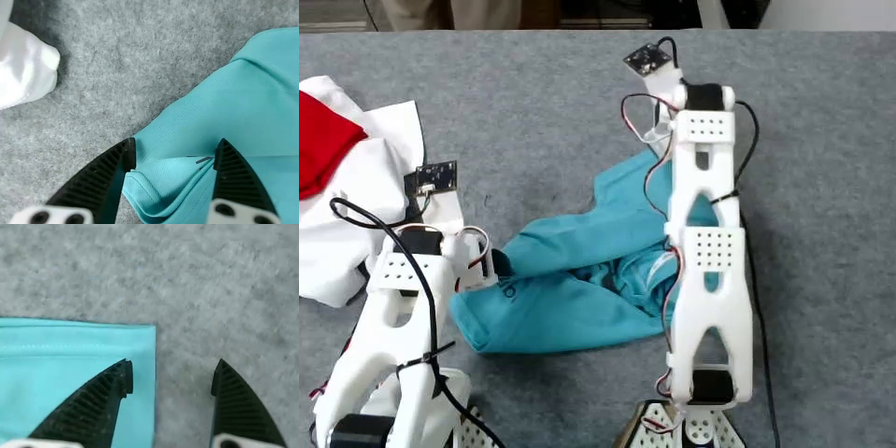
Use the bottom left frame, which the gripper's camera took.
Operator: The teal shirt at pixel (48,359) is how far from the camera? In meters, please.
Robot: roughly 0.133 m
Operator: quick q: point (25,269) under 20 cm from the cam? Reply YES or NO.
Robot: YES
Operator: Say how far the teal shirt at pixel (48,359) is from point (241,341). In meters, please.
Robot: roughly 0.113 m
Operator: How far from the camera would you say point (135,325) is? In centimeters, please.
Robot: roughly 13.9 cm
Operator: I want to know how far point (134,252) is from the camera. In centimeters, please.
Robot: roughly 13.0 cm
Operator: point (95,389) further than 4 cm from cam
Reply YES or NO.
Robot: YES
